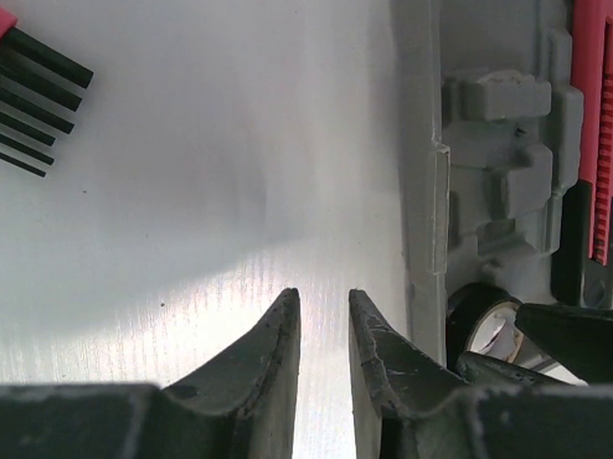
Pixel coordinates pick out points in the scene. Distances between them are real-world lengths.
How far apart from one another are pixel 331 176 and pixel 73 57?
0.087 meters

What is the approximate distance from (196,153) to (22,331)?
73mm

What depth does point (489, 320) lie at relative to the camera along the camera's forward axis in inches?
7.99

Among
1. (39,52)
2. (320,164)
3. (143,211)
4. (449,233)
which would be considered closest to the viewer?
(39,52)

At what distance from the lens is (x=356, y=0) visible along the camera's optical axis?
16.2 centimetres

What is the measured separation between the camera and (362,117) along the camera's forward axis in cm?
17.4

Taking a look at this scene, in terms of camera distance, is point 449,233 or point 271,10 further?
point 449,233

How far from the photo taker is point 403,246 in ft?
0.643

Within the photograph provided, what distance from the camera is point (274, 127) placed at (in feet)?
0.526

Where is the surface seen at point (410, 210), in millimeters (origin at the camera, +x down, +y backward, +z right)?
(-7, -187, 41)

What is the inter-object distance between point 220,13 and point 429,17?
66 mm

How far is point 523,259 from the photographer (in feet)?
0.681

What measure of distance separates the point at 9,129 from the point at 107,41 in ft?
0.113

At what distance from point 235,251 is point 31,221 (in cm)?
6.0

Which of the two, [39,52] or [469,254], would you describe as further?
[469,254]

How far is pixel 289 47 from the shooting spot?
0.156 metres

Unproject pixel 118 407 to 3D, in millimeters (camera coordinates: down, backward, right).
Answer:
(12, -34, -13)

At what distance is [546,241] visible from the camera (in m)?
0.223

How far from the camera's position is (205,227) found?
15.8 cm

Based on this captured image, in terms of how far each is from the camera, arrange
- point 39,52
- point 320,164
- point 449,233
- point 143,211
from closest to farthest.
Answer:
point 39,52, point 143,211, point 320,164, point 449,233

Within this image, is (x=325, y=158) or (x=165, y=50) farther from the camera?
(x=325, y=158)

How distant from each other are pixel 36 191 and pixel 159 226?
0.034 meters

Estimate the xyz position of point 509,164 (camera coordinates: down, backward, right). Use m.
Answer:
(-0.027, -0.195, 0.084)
